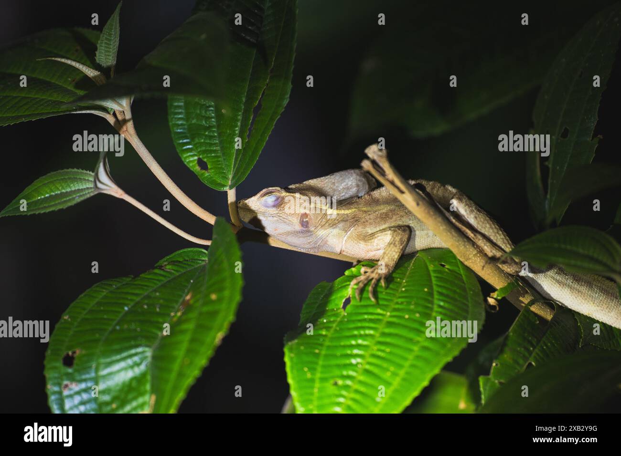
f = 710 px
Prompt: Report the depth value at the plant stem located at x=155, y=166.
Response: The depth is 256 millimetres.

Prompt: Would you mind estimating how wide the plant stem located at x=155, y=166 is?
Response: 4 millimetres or so.

